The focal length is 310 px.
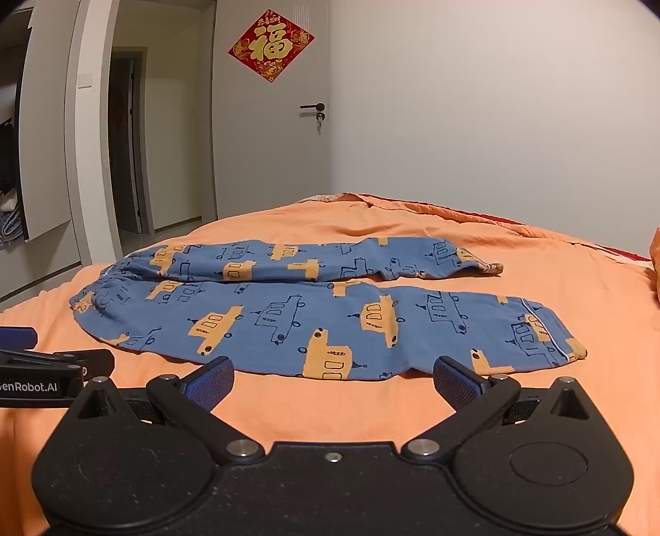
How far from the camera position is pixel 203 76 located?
1.740 m

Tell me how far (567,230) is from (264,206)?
196.0cm

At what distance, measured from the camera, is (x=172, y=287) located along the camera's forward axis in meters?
0.403

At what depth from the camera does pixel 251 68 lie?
1.651 meters

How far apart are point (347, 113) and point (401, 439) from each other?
6.534 ft

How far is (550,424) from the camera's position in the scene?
0.054 metres

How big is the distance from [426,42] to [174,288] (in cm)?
192.6

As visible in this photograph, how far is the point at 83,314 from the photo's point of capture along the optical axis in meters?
0.324

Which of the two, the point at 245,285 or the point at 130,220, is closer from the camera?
the point at 245,285

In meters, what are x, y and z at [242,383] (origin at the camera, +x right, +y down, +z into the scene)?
(-0.081, 0.085, 0.248)

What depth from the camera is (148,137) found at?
96.60 inches

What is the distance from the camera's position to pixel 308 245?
0.552 m

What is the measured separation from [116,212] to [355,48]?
131.54 inches

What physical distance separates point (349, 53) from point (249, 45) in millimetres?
687

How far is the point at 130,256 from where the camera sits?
0.459m

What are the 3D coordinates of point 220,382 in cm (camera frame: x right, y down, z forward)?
(-4.7, 4.0, 11.6)

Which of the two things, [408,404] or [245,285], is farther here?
[245,285]

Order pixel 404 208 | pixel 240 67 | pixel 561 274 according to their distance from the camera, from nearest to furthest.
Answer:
1. pixel 561 274
2. pixel 404 208
3. pixel 240 67

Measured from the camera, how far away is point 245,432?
7.95 inches

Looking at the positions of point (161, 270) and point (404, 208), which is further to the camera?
point (404, 208)

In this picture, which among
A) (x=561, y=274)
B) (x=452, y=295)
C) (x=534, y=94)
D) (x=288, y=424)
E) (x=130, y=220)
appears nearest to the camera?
(x=288, y=424)

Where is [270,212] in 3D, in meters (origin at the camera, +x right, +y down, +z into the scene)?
(-0.169, -0.187, 0.774)

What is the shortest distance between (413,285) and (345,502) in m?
0.392
